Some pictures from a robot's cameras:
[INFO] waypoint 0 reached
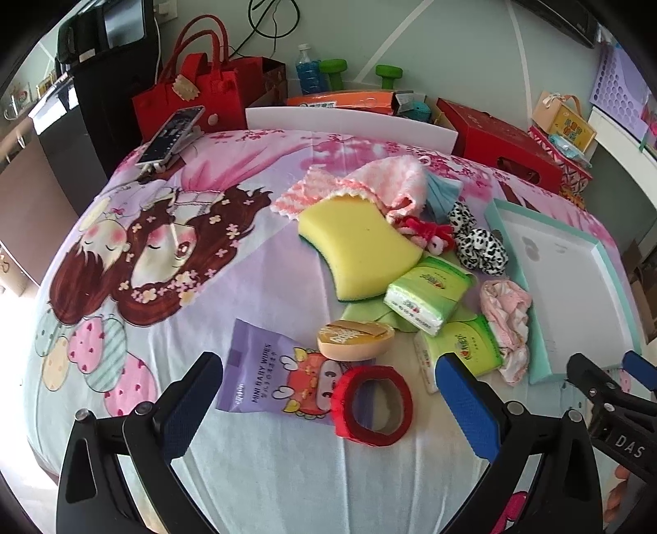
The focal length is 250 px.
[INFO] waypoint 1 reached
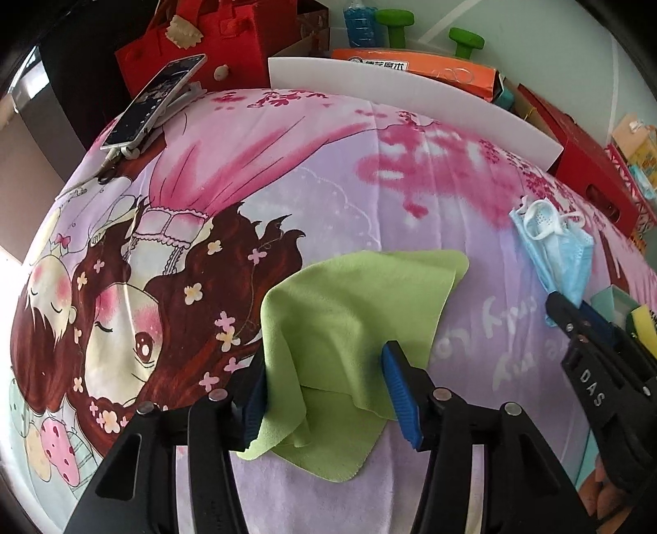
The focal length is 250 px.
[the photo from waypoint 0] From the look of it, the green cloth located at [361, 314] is 0.192 meters from the camera.
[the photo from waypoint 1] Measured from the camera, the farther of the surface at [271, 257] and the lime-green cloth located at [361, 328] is the surface at [271, 257].
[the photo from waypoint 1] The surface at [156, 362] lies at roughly 0.112 meters from the camera.
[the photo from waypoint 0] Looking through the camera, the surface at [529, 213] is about 0.261 meters away.
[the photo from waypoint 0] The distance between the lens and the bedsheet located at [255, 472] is 0.127 meters.
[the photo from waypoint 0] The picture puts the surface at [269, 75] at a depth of 0.439 meters.
